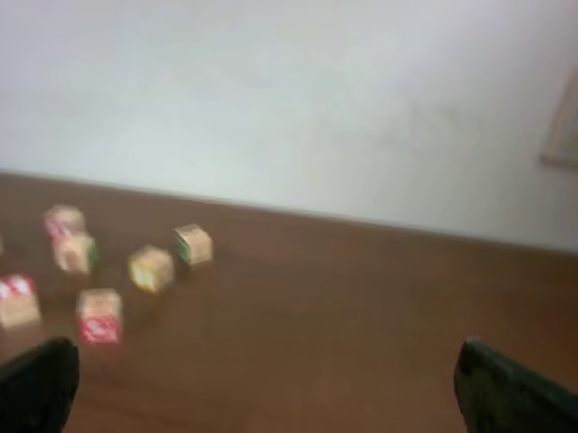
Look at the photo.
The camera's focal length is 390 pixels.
Q: What's farther from the viewpoint: the spot at pixel [247, 310] or the spot at pixel [45, 207]?
A: spot at pixel [45, 207]
Q: What's farther from the viewpoint: the spot at pixel [506, 325] or the spot at pixel [204, 102]?
A: spot at pixel [204, 102]
Q: What's farther from the viewpoint: the spot at pixel [306, 200] or the spot at pixel [402, 392]?
A: spot at pixel [306, 200]
Q: Tell me the distance between the spot at pixel [369, 196] and the spot at pixel [204, 102]. Give it in m. A rough figure will do.
A: 0.30
Q: Report the depth value at the spot at pixel [369, 196]. Give it in m. A rough figure will do.
A: 0.63
Q: how far is the spot at pixel [402, 392] from the spot at pixel [45, 207] in real life
Give it in m. A rough figure will do.
A: 0.53
